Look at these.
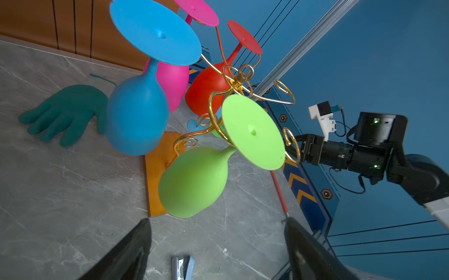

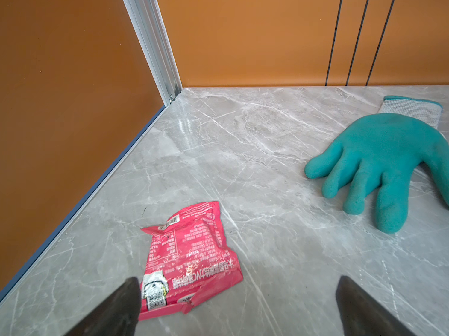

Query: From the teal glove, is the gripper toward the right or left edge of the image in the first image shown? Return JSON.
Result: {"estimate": "right"}
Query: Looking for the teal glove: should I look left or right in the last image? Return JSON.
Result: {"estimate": "right"}
